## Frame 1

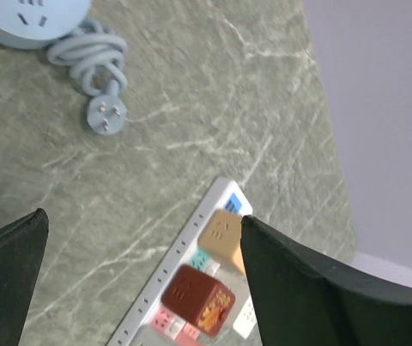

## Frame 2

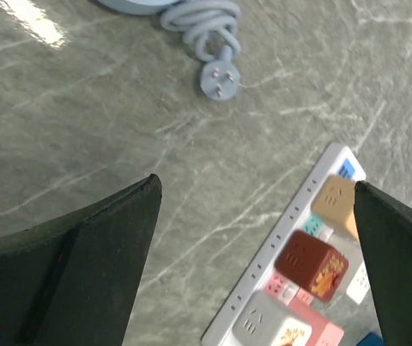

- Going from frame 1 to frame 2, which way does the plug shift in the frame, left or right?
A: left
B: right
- B
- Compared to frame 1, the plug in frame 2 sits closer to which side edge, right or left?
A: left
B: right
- B
